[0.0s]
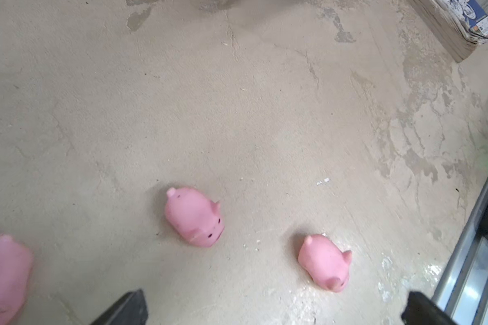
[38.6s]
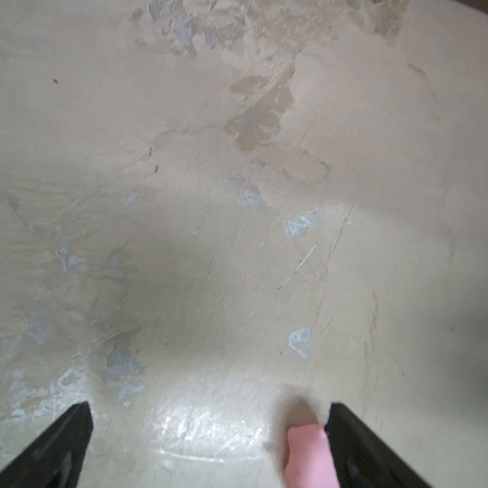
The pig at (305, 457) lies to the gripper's right.
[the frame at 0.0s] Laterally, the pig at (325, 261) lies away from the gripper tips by 41 mm right.
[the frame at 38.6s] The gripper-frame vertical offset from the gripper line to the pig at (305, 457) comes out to 73 mm down.
